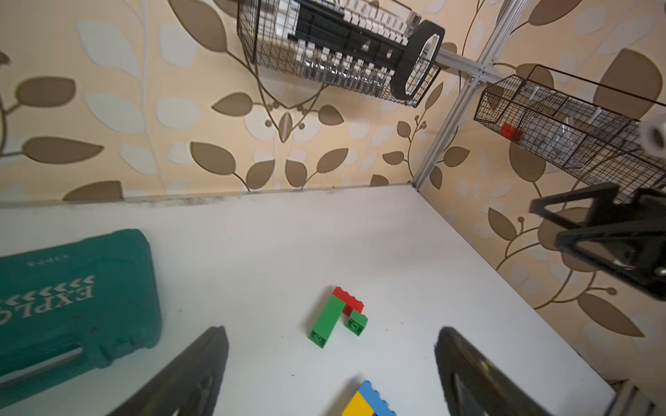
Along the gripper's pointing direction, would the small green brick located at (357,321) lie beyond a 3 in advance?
yep

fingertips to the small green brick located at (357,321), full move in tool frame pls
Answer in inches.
right: 1.8; down: 10.5; forward: 8.6

